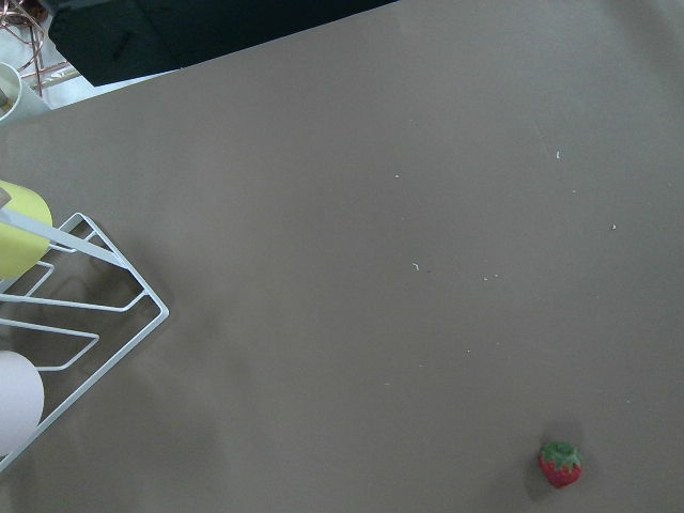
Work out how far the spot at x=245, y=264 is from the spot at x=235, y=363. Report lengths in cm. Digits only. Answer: 8.9
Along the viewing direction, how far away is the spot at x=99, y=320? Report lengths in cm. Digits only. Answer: 45.0
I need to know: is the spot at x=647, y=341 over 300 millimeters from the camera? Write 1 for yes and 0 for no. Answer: 1
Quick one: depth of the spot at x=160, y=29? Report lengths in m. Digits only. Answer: 0.511
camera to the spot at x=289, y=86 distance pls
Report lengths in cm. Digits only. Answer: 48.9
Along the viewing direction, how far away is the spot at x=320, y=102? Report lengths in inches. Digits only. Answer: 19.0
